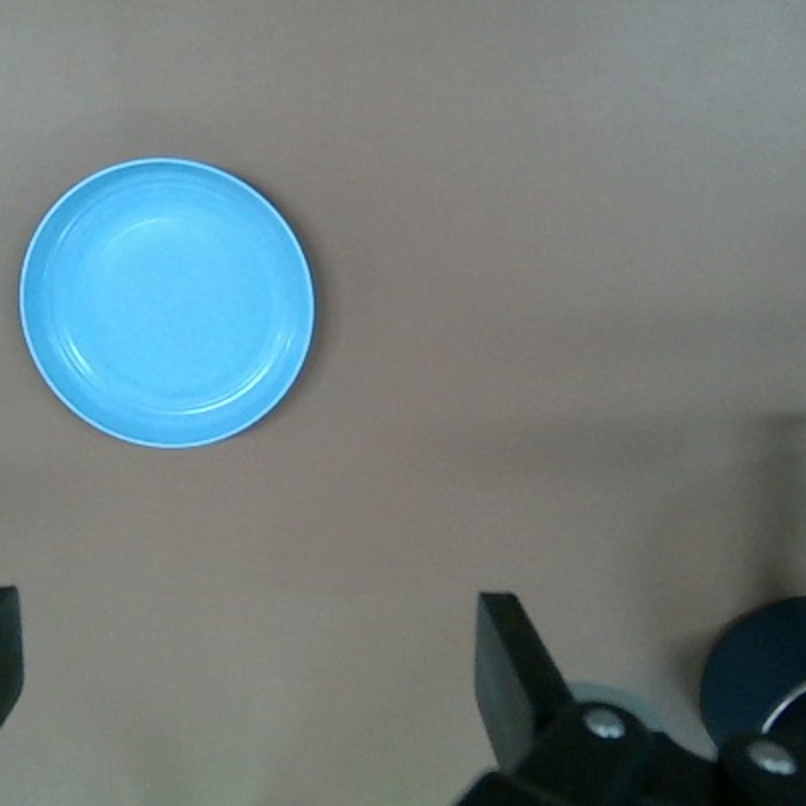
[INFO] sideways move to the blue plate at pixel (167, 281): 3 inches left.
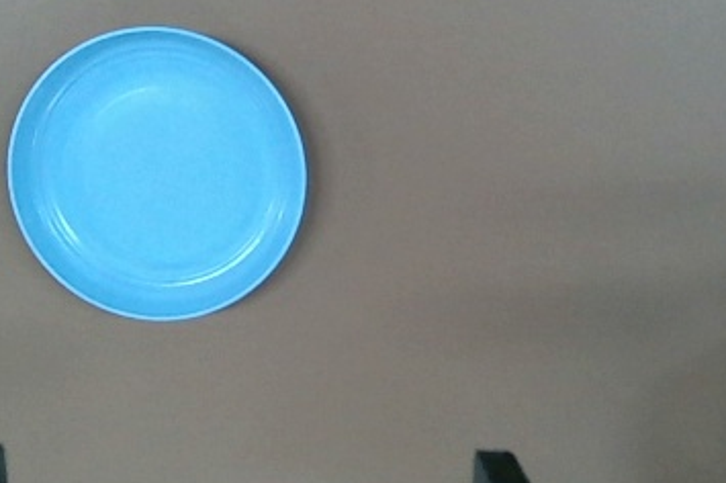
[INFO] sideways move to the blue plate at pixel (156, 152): 3 inches left.
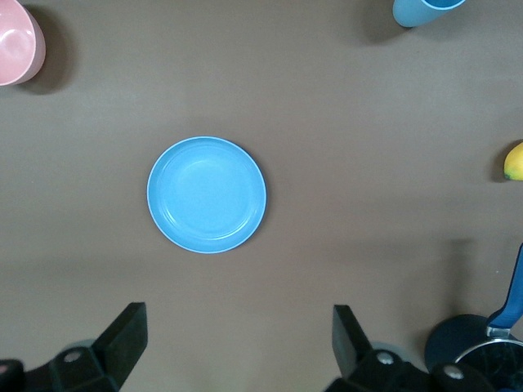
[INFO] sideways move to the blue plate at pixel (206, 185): 3 inches left.
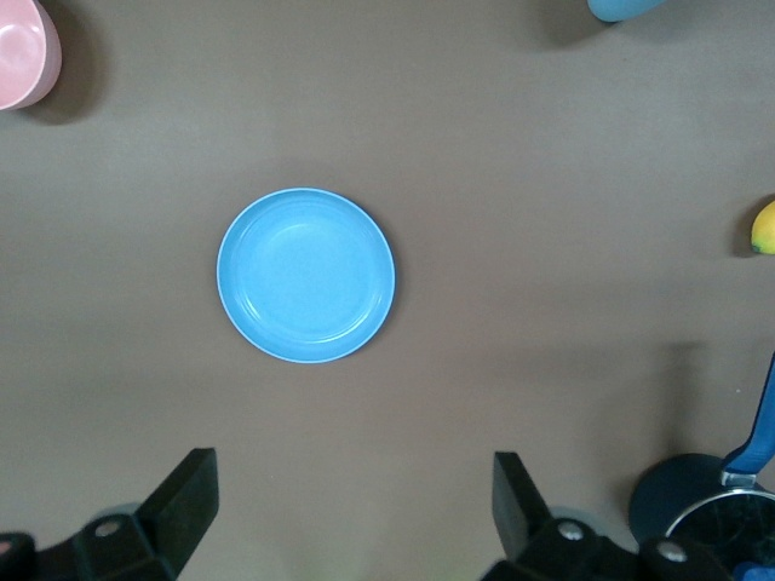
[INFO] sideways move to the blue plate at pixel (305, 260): 3 inches left.
